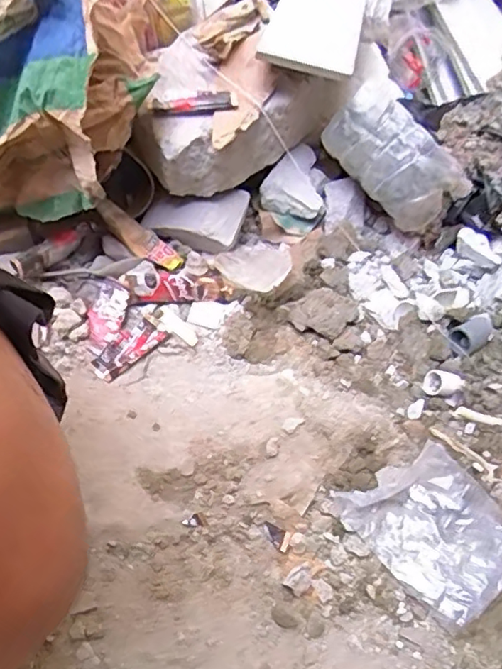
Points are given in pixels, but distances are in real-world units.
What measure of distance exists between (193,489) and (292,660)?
18.3 cm

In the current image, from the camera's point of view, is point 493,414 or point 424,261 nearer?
point 493,414

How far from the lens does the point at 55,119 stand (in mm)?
511

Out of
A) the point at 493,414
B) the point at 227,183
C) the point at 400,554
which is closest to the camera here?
the point at 400,554

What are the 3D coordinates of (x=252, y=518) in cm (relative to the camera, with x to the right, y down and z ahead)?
(0.0, 18.5, 54.6)

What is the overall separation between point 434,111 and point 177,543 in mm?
597

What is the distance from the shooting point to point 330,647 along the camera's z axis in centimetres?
50.5

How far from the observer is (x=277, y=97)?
63.6cm

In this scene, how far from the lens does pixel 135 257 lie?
0.665 m

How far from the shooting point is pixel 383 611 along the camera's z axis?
0.520 meters

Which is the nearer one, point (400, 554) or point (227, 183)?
point (400, 554)

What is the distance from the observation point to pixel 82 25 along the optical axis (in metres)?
0.494

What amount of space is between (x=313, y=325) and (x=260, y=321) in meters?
0.060

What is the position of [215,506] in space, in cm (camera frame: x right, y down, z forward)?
(-3.6, 17.2, 54.4)

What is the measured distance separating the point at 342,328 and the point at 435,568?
0.266 metres

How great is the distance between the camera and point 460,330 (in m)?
0.633

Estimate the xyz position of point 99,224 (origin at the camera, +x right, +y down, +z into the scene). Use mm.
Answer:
(-178, -121, 677)

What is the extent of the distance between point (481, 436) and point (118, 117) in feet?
1.525

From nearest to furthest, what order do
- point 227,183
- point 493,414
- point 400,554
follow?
point 400,554 < point 493,414 < point 227,183

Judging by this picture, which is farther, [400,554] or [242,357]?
[242,357]

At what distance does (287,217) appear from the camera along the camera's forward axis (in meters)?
0.704

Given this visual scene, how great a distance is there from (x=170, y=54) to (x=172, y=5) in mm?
73

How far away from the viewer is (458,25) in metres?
0.825
